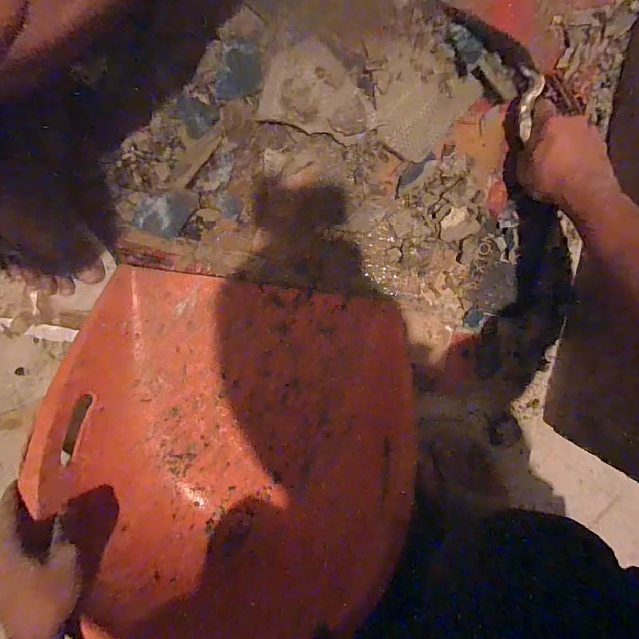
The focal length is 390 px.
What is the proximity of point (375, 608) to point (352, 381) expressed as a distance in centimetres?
28.2

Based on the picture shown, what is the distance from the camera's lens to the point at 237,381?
0.56 metres

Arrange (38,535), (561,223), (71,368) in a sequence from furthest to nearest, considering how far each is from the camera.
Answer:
(561,223)
(71,368)
(38,535)

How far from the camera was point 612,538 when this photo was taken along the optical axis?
636 mm

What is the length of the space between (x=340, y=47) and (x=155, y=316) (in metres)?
0.43

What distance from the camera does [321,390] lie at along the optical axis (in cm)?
55.2

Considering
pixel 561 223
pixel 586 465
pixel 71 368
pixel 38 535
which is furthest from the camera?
pixel 586 465

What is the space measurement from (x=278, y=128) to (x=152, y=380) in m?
0.37

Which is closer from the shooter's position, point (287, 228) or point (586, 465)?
point (287, 228)

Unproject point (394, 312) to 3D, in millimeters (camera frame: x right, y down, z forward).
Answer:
(104, -10, 540)

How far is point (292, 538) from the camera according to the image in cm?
54.9

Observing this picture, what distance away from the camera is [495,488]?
1.848 feet

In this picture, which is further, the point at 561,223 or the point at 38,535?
the point at 561,223

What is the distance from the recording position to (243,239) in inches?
21.05

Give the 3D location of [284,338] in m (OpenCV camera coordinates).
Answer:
(-0.047, 0.026, 0.546)

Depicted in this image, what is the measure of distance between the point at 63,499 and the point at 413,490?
0.44 meters

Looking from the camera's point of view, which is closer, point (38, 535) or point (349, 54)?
point (38, 535)

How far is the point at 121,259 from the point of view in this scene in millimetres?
534

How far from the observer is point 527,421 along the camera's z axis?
1.904 ft

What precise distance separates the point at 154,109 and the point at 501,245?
0.50m

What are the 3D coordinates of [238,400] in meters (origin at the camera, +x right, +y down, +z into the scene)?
(-0.113, 0.113, 0.558)

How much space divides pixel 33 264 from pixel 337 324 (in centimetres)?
40.0

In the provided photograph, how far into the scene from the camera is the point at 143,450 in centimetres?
54.6
